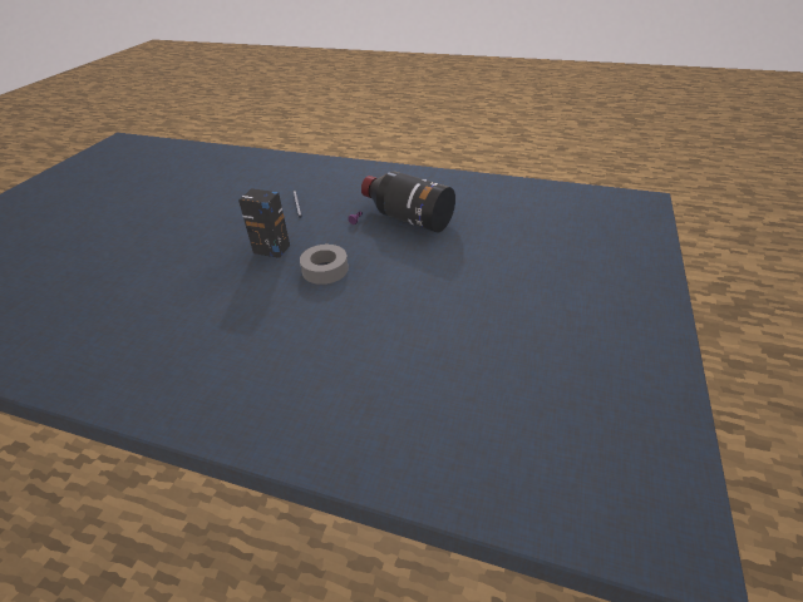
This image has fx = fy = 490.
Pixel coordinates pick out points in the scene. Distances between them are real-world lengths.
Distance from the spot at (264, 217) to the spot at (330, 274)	10.9 centimetres
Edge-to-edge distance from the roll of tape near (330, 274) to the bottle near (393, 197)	9.7 centimetres
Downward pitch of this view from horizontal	41°
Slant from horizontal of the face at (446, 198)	89°
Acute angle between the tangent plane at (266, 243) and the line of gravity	0°
